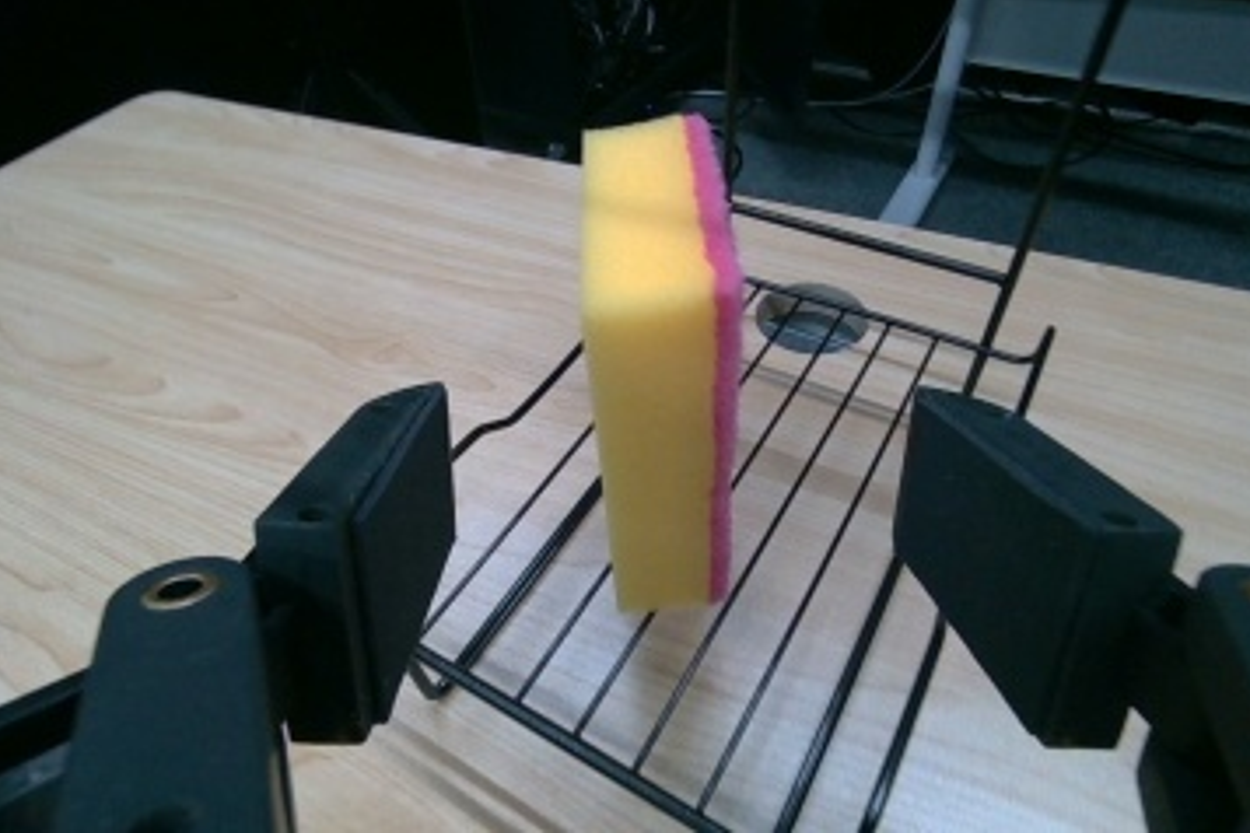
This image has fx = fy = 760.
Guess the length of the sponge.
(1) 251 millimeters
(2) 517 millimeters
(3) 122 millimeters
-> 3
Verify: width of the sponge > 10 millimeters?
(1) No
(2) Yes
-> 2
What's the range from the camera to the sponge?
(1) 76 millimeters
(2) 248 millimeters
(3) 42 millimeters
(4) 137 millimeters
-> 4
